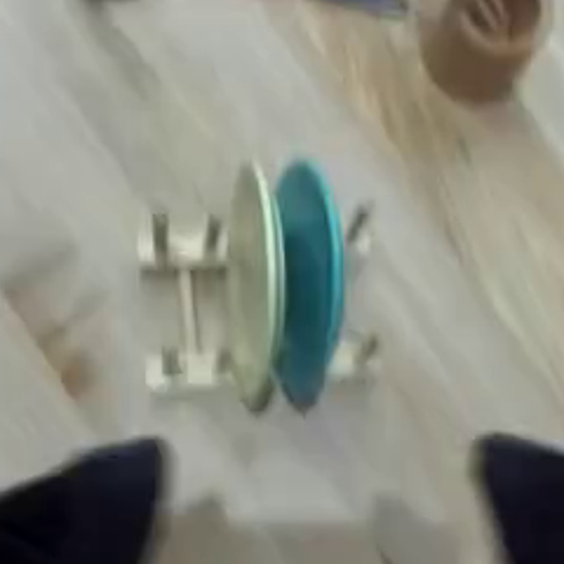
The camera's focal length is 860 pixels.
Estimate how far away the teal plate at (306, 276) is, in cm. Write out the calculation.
True size ≈ 11.3 cm
Edges: (307, 407), (310, 165)
Size in pixels = √((310 - 307)² + (407 - 165)²) = 242 px
Depth = focal length × true size / size in pixels = 860 × 11.3 / 242 = 40.2 cm
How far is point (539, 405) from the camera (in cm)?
49.5
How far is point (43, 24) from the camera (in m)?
0.483
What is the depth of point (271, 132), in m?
0.494
